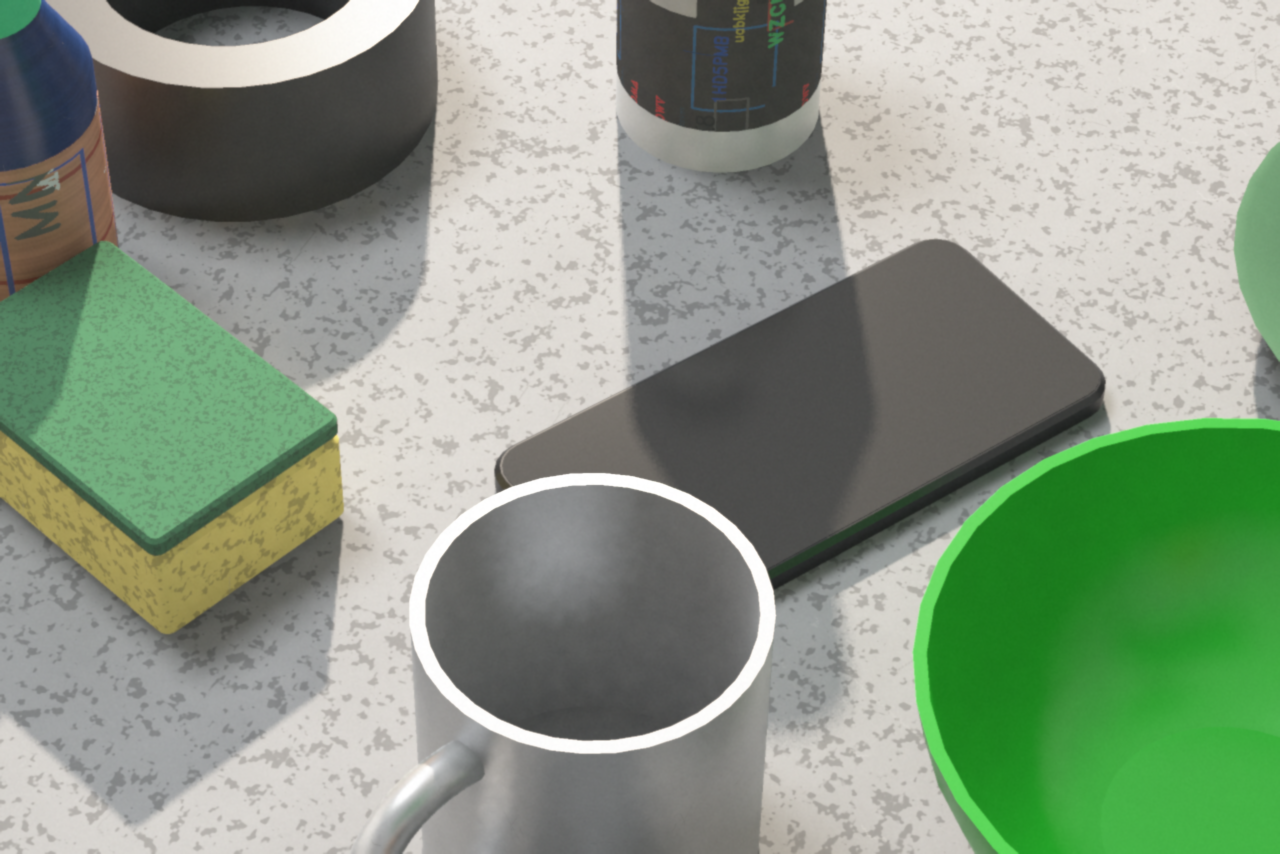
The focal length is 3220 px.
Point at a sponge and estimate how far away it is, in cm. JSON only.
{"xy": [155, 438], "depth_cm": 77.4}
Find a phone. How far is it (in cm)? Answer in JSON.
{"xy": [838, 408], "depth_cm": 82.2}
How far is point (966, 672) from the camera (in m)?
0.73
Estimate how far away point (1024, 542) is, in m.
0.74
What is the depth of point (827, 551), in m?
0.79
